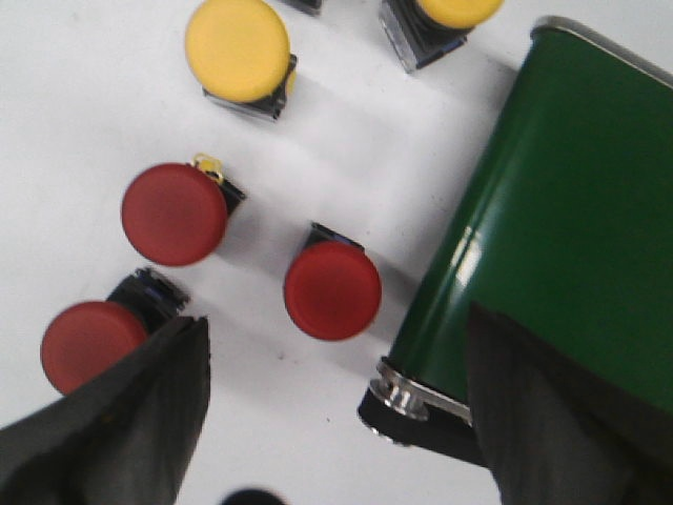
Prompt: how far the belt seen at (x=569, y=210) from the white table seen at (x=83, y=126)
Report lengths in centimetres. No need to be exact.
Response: 23 cm

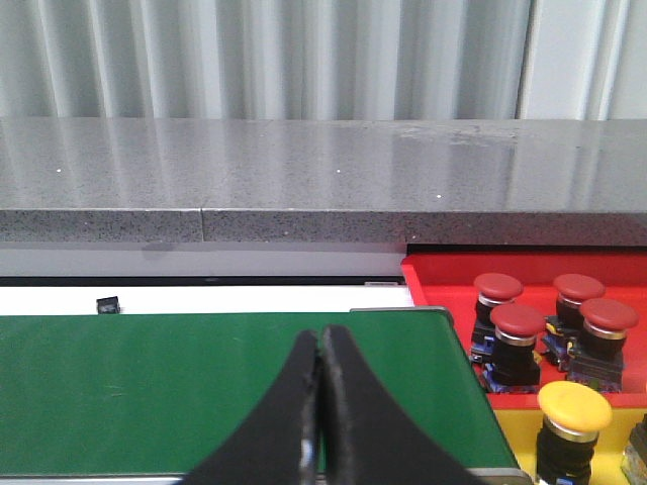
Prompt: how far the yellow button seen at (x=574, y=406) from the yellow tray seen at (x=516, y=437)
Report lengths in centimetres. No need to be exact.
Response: 8 cm

